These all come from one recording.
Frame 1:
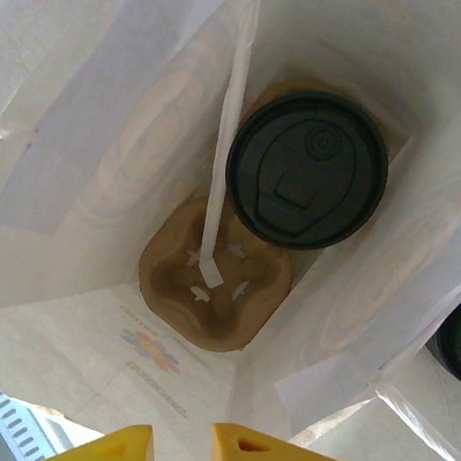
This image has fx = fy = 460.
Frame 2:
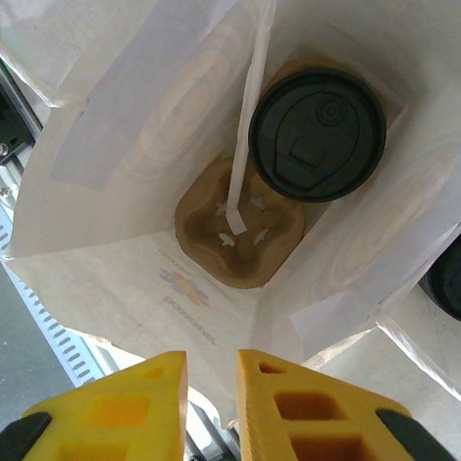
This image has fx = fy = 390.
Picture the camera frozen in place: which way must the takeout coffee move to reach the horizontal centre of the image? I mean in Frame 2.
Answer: left
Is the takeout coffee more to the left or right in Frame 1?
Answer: right
